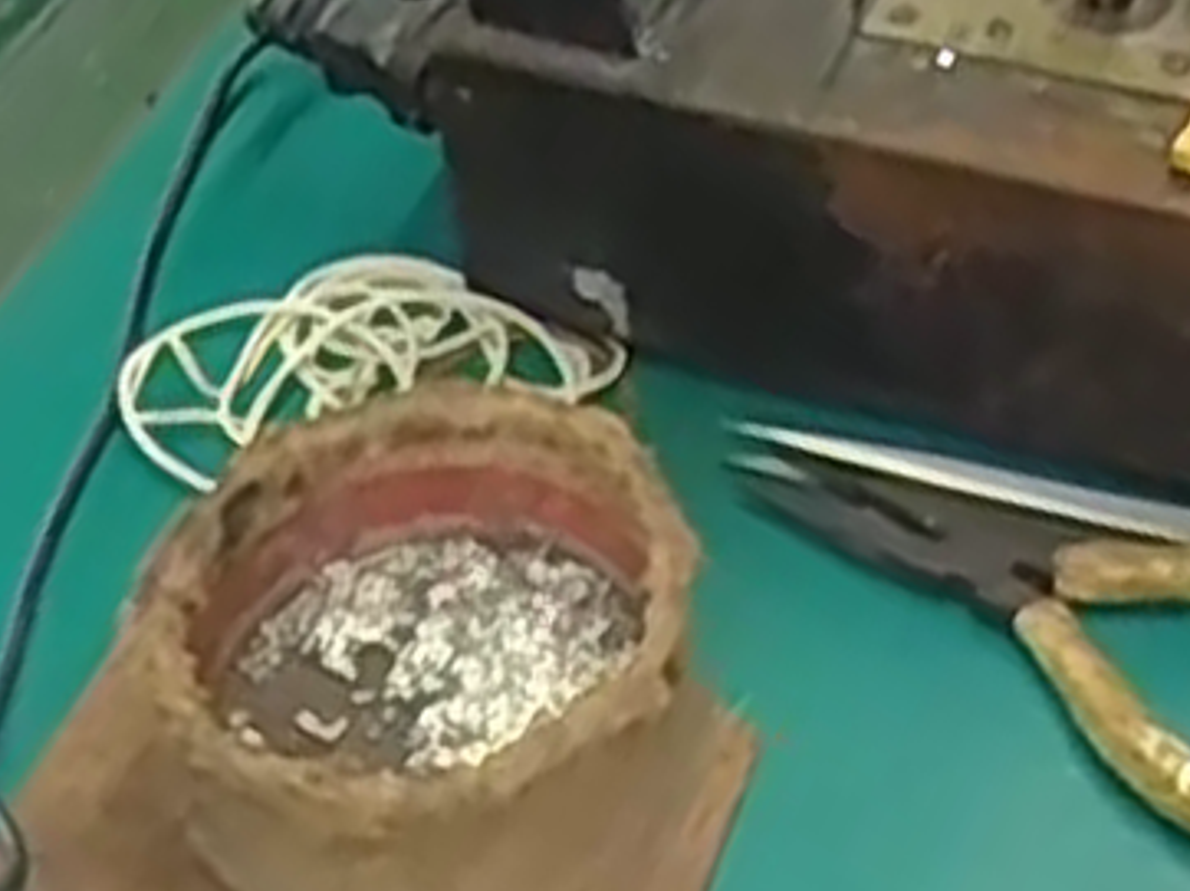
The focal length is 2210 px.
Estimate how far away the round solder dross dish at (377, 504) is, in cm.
35.0
